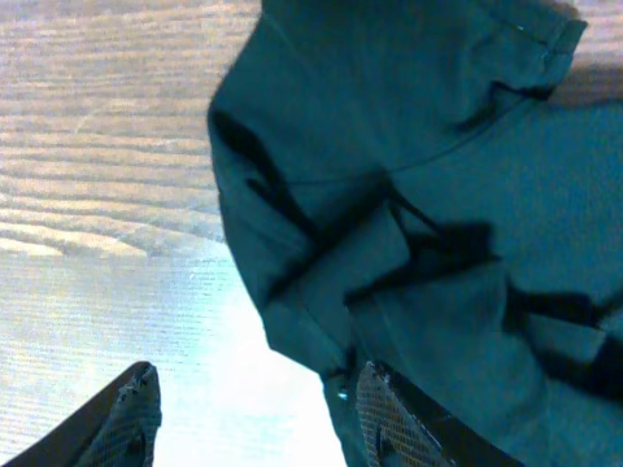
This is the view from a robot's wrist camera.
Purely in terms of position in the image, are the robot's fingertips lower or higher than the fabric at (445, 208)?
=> Lower
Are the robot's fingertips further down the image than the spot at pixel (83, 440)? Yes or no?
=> No
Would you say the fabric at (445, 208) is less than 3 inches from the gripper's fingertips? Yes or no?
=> No
